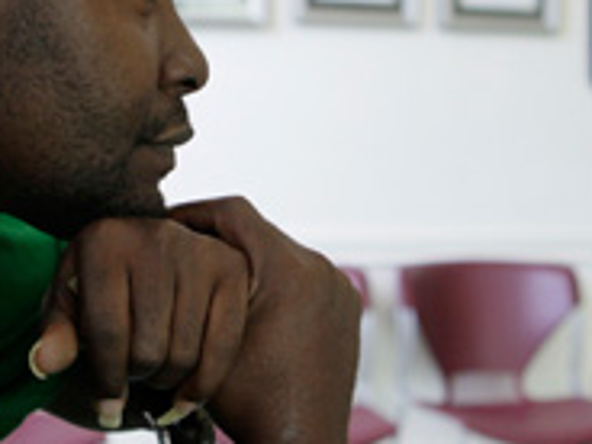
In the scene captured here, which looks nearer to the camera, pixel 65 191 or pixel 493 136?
pixel 65 191

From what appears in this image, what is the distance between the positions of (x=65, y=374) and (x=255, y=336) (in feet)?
0.52

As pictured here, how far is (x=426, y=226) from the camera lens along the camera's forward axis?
4.22 metres

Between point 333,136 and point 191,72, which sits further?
point 333,136

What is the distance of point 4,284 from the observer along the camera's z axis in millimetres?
1050

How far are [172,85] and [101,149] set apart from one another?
0.19 feet

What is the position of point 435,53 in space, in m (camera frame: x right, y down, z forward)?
(0.42, -0.51, 4.24)

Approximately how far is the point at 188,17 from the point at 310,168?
56 cm

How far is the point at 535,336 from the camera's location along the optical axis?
413 cm

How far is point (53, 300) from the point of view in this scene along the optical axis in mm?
846

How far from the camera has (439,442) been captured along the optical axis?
4223 millimetres

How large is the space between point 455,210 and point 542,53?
0.56 m

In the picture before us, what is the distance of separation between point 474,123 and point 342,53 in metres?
0.46

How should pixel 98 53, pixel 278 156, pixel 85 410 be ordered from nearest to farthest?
pixel 98 53, pixel 85 410, pixel 278 156

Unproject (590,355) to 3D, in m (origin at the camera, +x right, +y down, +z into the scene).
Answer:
(0.91, 0.41, 4.39)

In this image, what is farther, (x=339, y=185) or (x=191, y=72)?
(x=339, y=185)

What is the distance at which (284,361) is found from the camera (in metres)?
0.85

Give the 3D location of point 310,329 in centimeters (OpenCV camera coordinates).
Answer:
(1, 7, 88)

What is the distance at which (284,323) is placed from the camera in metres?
0.87

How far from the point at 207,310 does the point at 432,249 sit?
341 cm

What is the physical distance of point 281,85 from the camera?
411 centimetres

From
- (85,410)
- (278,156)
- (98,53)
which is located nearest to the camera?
(98,53)

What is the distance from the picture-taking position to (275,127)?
161 inches
